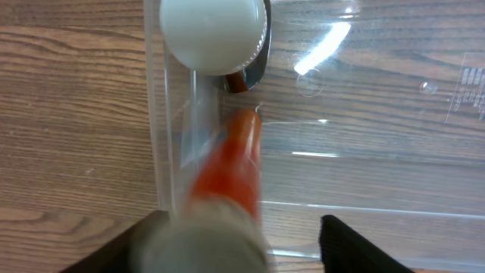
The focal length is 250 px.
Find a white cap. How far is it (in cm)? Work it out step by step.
Pixel: (213, 29)
Edge pixels: (164, 37), (264, 37)
Apparent size = 264 − 164 = 100 px
True size ≈ 2.8 cm
Distance from the camera = focal length × true size ÷ apparent size = 250 × 2.8 ÷ 100 = 7.0 cm
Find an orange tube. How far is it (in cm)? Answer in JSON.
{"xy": [228, 179], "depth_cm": 8.5}
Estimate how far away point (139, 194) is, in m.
0.22
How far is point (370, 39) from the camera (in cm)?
16.8
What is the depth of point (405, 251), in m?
0.22
